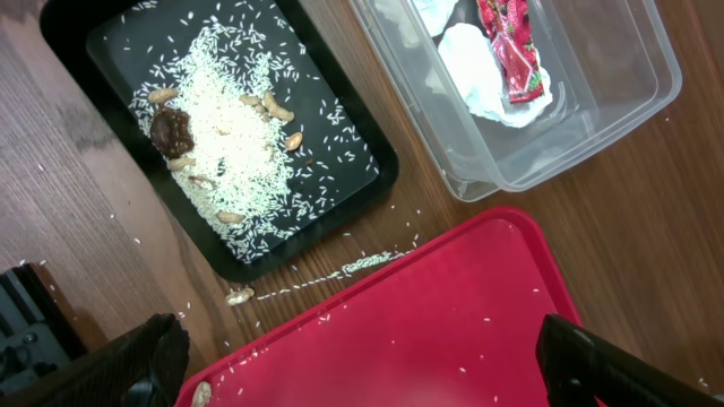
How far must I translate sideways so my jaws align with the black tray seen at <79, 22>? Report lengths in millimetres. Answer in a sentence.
Laterally, the black tray seen at <79, 22> lies away from the gripper tips by 239 millimetres to the left.
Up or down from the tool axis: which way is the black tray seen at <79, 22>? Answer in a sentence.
To aim directly at the black tray seen at <79, 22>, the end effector must shift, in its own frame, up.
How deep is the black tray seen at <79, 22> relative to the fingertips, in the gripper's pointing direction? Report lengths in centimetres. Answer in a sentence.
Along the gripper's pointing direction, the black tray seen at <79, 22> lies ahead of the fingertips by 27.1 centimetres.
